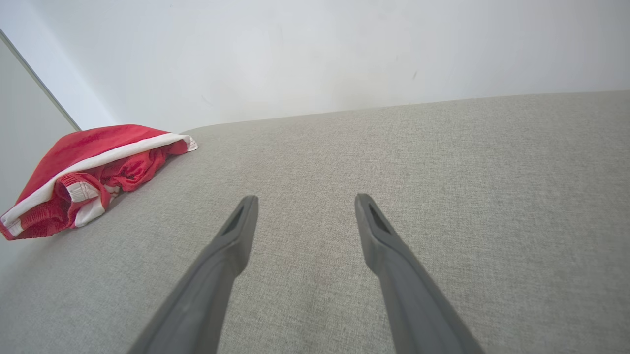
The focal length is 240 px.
> Of the point at (266, 264) and the point at (73, 271), which is a longer way from the camera?
the point at (73, 271)
> At what distance from the camera does the point at (557, 217) appear, in cm?
around 14.7 cm
> How far is the point at (409, 313) from where the picture was taken, in cm?
around 6.4 cm
